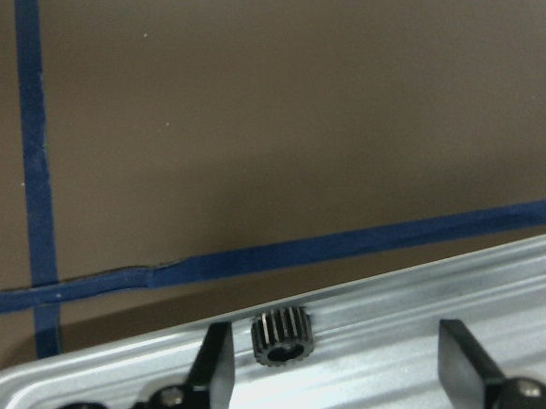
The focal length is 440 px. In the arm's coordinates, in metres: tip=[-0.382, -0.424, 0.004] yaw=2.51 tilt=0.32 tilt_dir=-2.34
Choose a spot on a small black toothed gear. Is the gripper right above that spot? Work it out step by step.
Small black toothed gear: pixel (282, 331)
Where the gripper would land: (331, 337)
Offset right in the picture ~ -0.018 m
Offset up in the picture ~ 0.004 m
Picture right, in the arm's axes = (cos(yaw), sin(yaw)) = (cos(2.51), sin(2.51)) = (-0.807, 0.590)
Picture up, in the arm's axes = (-sin(yaw), cos(yaw)) = (-0.590, -0.807)
Move = offset right * picture right + offset up * picture up = -0.018 * (-0.807, 0.590) + 0.004 * (-0.590, -0.807) = (0.012, -0.014) m
Target = tip + move = (-0.382, -0.424) + (0.012, -0.014) = (-0.370, -0.438) m
Distance to move = sqrt(0.012**2 + (-0.014)**2) = 0.018 m
Lined up (within 0.02 m)? 0.018 < 0.02, so yes
